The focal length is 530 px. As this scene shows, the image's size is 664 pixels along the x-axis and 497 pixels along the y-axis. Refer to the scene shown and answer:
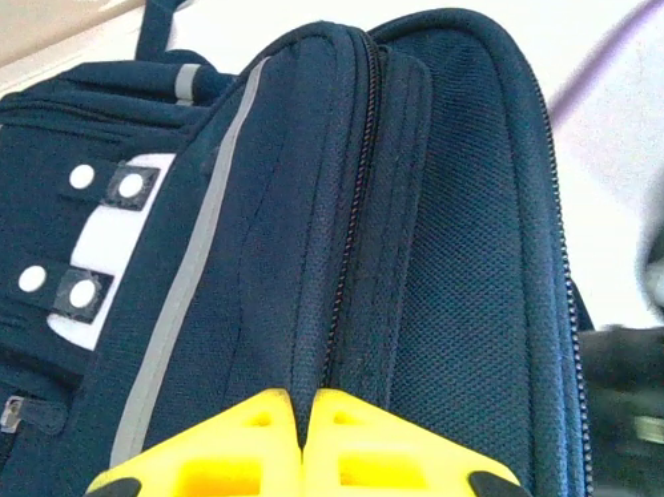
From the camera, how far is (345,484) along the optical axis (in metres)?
0.07

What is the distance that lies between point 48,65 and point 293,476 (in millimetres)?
443

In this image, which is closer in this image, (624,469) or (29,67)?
(624,469)

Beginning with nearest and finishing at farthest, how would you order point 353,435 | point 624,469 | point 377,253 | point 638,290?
1. point 353,435
2. point 377,253
3. point 624,469
4. point 638,290

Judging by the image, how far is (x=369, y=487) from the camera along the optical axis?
0.07 m

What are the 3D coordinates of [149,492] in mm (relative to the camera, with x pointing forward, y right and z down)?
(61, -21, 29)

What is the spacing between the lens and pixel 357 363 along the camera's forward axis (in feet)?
0.32

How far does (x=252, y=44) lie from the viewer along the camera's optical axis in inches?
16.73

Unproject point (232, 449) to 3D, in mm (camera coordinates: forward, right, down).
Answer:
(72, -14, 28)

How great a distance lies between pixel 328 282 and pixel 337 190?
0.062 ft

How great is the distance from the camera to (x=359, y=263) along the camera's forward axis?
4.13 inches

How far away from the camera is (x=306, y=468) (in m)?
0.07

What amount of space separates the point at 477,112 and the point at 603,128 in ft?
1.24

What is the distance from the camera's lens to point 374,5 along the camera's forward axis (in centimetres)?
45.7

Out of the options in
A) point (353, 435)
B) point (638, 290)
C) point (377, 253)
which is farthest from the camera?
point (638, 290)

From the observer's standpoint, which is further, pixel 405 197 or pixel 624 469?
pixel 624 469

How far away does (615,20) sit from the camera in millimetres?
483

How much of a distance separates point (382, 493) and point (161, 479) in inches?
1.05

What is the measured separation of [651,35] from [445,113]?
47.4 centimetres

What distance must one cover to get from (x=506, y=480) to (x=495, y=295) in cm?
4.0

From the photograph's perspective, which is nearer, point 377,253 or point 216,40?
point 377,253

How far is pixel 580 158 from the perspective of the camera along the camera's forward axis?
0.42 metres

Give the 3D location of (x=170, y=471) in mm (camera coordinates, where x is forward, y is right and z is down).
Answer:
(65, -20, 28)
